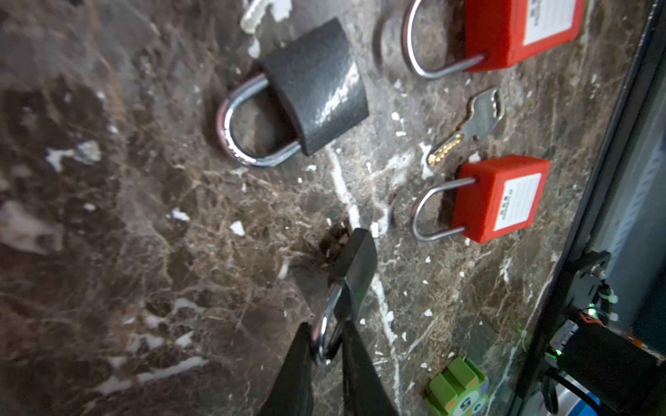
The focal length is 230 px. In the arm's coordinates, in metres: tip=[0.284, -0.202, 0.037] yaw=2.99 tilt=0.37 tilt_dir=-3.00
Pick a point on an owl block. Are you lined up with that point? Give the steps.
Owl block: pixel (458, 389)
Spot straight below the gripper: (305, 291)
Error right in the picture ~ 0.125 m
Error up in the picture ~ -0.126 m
Picture right, in the arm's axes = (cos(yaw), sin(yaw)) = (cos(2.99), sin(2.99)) = (-0.989, 0.151)
Picture up, in the arm's axes = (-sin(yaw), cos(yaw)) = (-0.151, -0.989)
Move = error right * picture right + error up * picture up = 0.125 * (-0.989, 0.151) + (-0.126) * (-0.151, -0.989) = (-0.105, 0.143) m
Target = tip + move = (0.284, -0.202) + (-0.105, 0.143) = (0.179, -0.059) m
Distance to move = sqrt((-0.105)**2 + 0.143**2) = 0.177 m
Lined up (within 0.02 m)? 0.177 >= 0.02, so no
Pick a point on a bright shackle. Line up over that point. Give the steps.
Bright shackle: pixel (324, 342)
Spot straight below the gripper: (305, 291)
Error right in the picture ~ -0.004 m
Error up in the picture ~ 0.011 m, after correcting for the viewing angle (in raw pixels, the point is below the landing spot)
Picture right, in the arm's axes = (cos(yaw), sin(yaw)) = (cos(2.99), sin(2.99)) = (-0.989, 0.151)
Picture up, in the arm's axes = (-sin(yaw), cos(yaw)) = (-0.151, -0.989)
Move = error right * picture right + error up * picture up = -0.004 * (-0.989, 0.151) + 0.011 * (-0.151, -0.989) = (0.002, -0.011) m
Target = tip + move = (0.284, -0.202) + (0.002, -0.011) = (0.286, -0.213) m
Distance to move = sqrt(0.002**2 + (-0.011)**2) = 0.011 m
Lined up to begin with (within 0.02 m)? 0.011 < 0.02, so yes
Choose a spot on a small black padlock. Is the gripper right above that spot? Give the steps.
Small black padlock: pixel (355, 259)
Spot straight below the gripper: (305, 291)
Error right in the picture ~ 0.018 m
Error up in the picture ~ 0.024 m
Picture right, in the arm's axes = (cos(yaw), sin(yaw)) = (cos(2.99), sin(2.99)) = (-0.989, 0.151)
Picture up, in the arm's axes = (-sin(yaw), cos(yaw)) = (-0.151, -0.989)
Move = error right * picture right + error up * picture up = 0.018 * (-0.989, 0.151) + 0.024 * (-0.151, -0.989) = (-0.021, -0.021) m
Target = tip + move = (0.284, -0.202) + (-0.021, -0.021) = (0.263, -0.223) m
Distance to move = sqrt((-0.021)**2 + (-0.021)**2) = 0.030 m
Lined up (within 0.02 m)? 0.030 >= 0.02, so no
